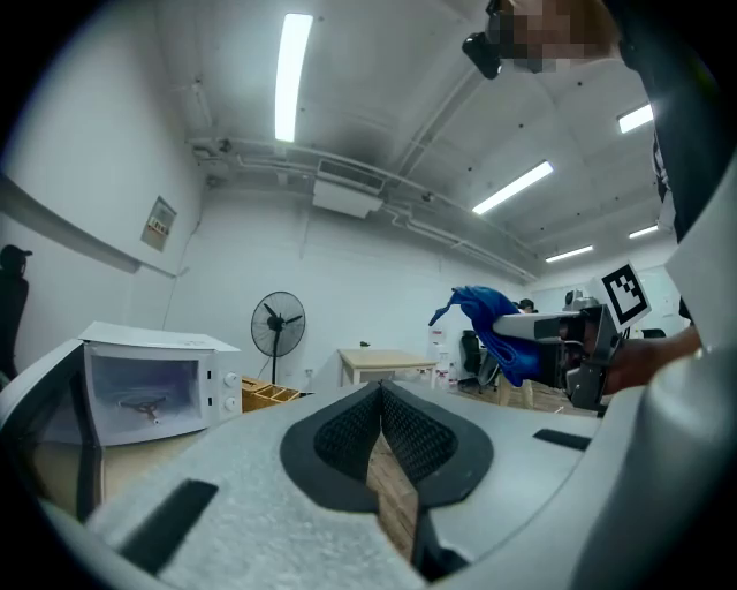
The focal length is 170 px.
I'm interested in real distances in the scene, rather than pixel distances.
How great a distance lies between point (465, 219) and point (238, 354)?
4.272 meters

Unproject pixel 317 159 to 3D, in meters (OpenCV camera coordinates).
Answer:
(-0.823, -1.959, 2.080)

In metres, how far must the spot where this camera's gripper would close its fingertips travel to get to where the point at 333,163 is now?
2.434

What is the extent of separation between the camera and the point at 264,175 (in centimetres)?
216.9

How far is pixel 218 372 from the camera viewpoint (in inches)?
13.92

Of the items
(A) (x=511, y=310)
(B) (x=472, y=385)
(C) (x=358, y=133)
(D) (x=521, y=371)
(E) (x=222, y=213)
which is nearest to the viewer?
(D) (x=521, y=371)

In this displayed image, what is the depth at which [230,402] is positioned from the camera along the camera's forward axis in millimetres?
357

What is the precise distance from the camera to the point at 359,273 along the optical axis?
8.982ft

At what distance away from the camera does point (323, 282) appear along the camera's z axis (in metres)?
2.499

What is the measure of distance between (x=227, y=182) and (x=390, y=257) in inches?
120.47

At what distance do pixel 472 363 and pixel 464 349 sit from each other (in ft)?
1.153

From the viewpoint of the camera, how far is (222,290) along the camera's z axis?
193.2cm

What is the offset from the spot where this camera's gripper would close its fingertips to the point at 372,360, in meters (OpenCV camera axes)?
(-0.027, 0.653, 1.709)

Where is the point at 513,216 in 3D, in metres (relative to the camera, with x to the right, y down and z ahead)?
(3.191, -1.820, 3.186)

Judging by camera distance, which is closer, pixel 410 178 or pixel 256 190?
pixel 256 190

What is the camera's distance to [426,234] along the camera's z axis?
2.849 m

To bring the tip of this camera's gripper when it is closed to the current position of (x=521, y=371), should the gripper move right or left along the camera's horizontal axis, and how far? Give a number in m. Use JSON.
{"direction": "right", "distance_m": 0.142}

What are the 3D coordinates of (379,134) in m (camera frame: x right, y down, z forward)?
(0.066, -2.060, 1.762)

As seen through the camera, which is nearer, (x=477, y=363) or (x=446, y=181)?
(x=446, y=181)

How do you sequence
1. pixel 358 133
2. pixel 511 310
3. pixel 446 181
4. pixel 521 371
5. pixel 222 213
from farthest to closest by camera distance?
1. pixel 446 181
2. pixel 222 213
3. pixel 358 133
4. pixel 511 310
5. pixel 521 371

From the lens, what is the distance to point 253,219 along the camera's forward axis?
2202 millimetres

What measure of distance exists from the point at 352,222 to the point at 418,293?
169.1cm

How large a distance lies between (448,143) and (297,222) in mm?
2508

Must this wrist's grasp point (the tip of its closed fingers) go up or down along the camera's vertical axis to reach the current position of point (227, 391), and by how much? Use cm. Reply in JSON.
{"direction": "down", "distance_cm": 21.5}

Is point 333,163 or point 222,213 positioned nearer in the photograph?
point 333,163

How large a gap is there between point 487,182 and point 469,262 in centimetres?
186.2

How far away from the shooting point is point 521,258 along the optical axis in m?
4.420
